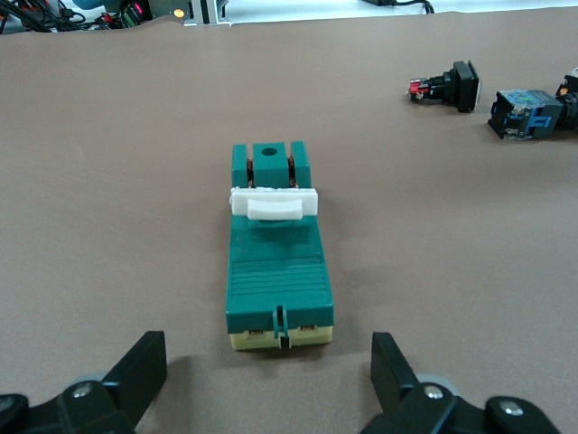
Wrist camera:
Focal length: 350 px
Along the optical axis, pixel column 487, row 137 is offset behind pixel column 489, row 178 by 2 inches.
